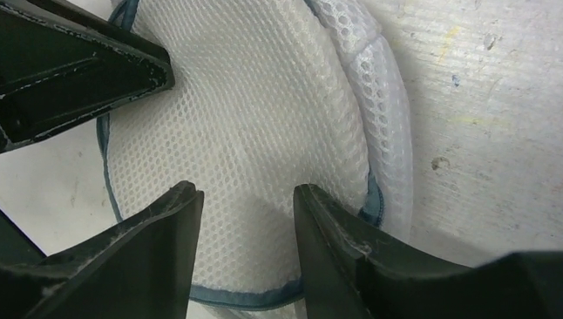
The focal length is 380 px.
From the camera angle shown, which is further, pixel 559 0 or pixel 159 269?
pixel 559 0

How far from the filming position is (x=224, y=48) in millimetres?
160

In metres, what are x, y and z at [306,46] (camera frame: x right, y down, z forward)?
(0.008, -0.038, 0.126)

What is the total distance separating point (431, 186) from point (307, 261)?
5.8 cm

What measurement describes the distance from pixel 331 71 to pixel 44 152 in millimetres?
259

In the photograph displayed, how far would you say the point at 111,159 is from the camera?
0.21 m

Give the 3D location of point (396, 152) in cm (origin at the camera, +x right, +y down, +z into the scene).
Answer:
(3.9, -0.3, 13.3)

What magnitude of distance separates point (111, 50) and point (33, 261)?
23.5 centimetres

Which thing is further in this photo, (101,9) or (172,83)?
(101,9)

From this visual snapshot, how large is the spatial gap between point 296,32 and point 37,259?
0.30m

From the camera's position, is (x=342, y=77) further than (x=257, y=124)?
No

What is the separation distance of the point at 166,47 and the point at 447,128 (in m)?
0.13

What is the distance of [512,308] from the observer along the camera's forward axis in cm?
3.6

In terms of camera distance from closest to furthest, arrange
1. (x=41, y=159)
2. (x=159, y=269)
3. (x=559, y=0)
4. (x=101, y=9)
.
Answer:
(x=159, y=269), (x=559, y=0), (x=101, y=9), (x=41, y=159)

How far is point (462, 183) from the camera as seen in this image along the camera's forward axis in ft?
0.47

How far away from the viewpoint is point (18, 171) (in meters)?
0.31

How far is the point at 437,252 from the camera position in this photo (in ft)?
0.49

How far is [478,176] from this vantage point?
0.14 meters

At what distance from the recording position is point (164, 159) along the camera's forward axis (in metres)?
0.19

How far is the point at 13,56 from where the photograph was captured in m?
0.15

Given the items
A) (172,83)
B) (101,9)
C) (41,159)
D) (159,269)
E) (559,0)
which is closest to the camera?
(159,269)

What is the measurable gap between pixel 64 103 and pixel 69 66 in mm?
18

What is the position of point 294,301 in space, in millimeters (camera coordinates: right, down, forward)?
(5, 56, 152)
